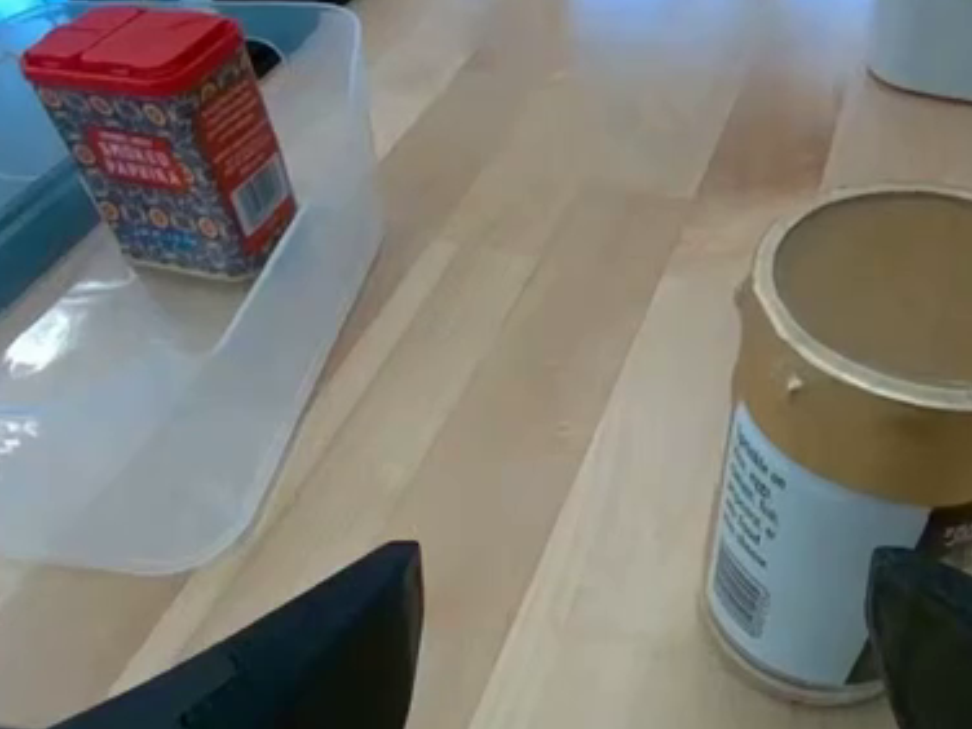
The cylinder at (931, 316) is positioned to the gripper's right.
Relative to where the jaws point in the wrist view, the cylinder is 2.7 centimetres up.
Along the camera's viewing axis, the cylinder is 13.8 centimetres out.
